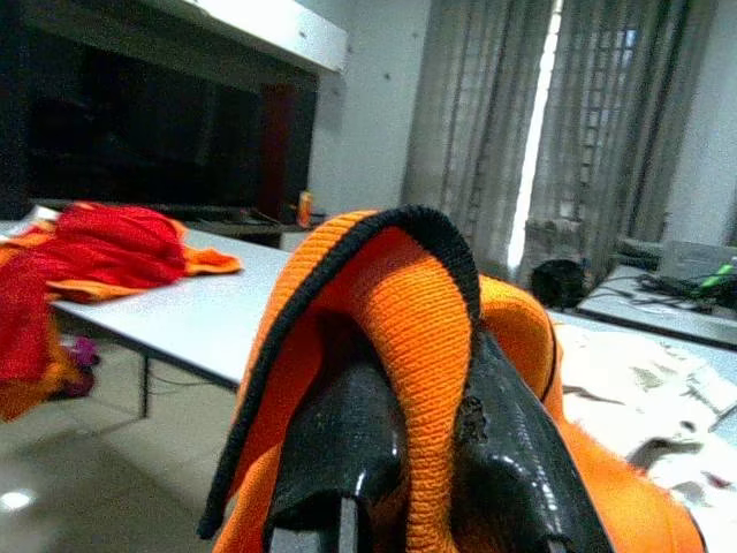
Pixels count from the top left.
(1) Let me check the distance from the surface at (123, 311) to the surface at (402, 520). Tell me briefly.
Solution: Around 25.9 inches.
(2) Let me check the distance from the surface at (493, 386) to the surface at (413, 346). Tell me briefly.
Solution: Around 0.5 inches.
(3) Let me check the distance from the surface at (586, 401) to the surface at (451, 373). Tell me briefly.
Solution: Around 16.4 inches.
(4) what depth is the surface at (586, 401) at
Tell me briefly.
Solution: 16.6 inches or so.
